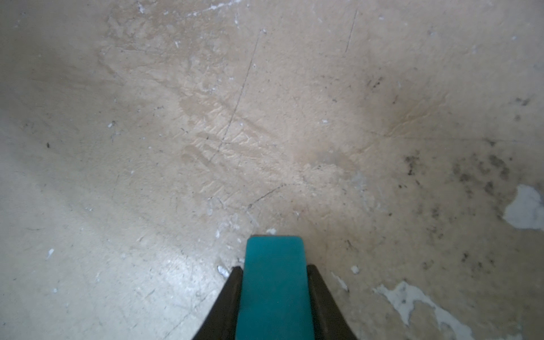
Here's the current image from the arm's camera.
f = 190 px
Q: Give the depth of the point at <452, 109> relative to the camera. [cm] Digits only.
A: 10.2
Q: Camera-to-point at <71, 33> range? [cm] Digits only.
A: 12.5
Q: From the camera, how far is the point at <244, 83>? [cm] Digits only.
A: 11.3
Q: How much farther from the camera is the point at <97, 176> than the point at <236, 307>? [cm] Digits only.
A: 3.7
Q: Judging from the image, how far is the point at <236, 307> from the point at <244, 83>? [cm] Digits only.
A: 10.6
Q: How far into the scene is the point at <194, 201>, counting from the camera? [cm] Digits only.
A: 10.8
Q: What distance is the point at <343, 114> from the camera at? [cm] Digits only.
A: 10.6
